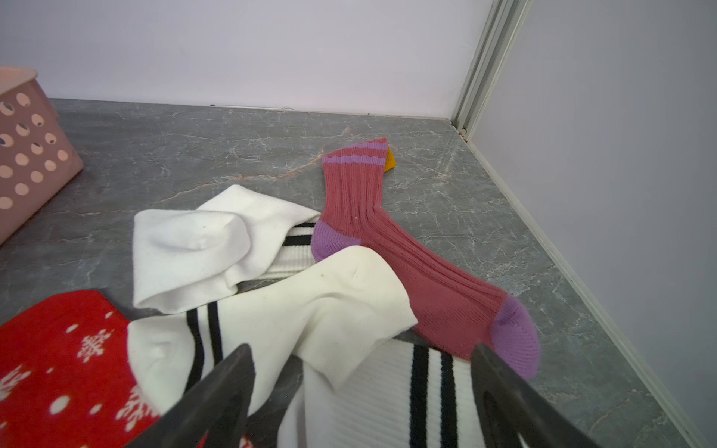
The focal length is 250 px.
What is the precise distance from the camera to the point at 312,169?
296 millimetres

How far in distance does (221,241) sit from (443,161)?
0.28 metres

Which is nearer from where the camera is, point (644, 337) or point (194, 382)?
point (194, 382)

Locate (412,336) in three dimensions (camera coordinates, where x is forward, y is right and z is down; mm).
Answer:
(181, 38, 80)

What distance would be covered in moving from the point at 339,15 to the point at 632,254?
40.9cm

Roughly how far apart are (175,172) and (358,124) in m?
0.24

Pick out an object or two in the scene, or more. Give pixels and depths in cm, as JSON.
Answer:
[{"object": "white black-striped socks", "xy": [310, 310], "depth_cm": 16.7}]

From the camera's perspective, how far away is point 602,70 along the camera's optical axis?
256mm

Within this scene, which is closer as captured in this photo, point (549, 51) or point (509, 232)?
point (509, 232)

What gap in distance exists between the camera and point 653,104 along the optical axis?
21.9cm

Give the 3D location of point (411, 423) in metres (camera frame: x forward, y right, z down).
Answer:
(0.139, 0.028, 0.106)

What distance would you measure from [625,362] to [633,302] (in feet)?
0.19

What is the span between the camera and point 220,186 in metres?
0.26

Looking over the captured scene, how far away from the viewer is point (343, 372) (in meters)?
0.14

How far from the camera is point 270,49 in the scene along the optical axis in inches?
13.77

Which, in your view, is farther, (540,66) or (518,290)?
(540,66)

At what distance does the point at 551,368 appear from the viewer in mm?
179

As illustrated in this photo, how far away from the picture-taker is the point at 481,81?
0.40m
